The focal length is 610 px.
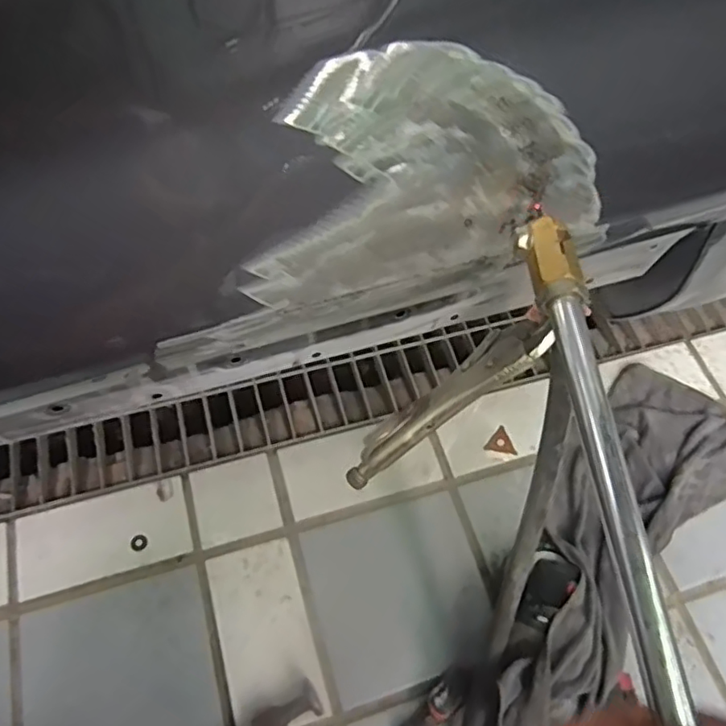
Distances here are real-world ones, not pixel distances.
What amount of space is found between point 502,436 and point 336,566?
28.0 centimetres

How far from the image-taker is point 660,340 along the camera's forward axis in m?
0.922

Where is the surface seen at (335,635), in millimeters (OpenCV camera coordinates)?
(-31, 308, 681)

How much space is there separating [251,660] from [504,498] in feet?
1.162

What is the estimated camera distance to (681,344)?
0.912 metres

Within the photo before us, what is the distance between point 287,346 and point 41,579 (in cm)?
48.1

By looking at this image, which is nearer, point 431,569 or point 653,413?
point 431,569

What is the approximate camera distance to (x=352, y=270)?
1.056 ft

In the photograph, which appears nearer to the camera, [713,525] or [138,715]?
[138,715]

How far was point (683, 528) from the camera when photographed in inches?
30.90

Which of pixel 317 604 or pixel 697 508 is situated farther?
pixel 697 508

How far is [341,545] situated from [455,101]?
1.903ft

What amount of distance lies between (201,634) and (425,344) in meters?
0.481

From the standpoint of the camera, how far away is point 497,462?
0.791 meters

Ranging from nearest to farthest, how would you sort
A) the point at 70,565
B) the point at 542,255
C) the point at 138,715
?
1. the point at 542,255
2. the point at 138,715
3. the point at 70,565

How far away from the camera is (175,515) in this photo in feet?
2.422

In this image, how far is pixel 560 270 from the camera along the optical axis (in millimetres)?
300

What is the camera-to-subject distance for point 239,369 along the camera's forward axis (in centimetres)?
44.2

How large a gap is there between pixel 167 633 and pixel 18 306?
401 millimetres

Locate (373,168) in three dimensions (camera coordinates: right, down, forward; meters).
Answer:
(0.005, -0.091, 0.284)

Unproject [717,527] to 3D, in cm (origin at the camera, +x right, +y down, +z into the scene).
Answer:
(45.7, 21.2, 78.0)

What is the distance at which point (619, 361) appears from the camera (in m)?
0.886

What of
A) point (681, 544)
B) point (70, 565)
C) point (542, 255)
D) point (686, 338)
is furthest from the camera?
point (686, 338)
